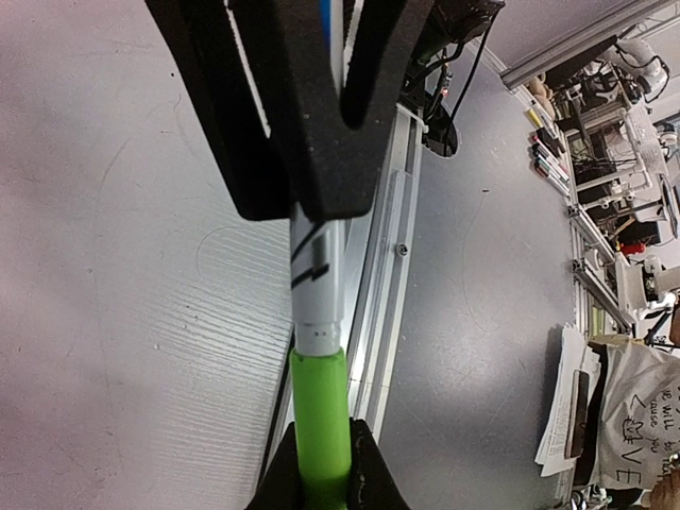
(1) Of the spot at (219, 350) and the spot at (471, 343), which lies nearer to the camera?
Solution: The spot at (219, 350).
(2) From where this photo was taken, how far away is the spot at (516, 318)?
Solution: ~16.6 inches.
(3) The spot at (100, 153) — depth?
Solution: ~8.5 inches.
